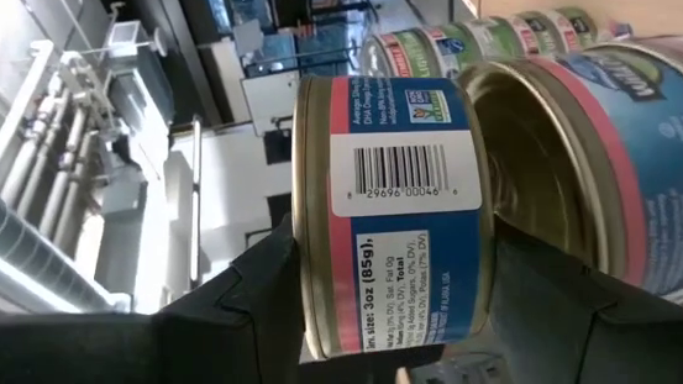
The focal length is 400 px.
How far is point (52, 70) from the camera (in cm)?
319.1
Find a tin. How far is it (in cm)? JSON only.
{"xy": [393, 212], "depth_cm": 8.5}
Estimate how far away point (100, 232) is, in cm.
334.9
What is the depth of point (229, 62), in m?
4.684
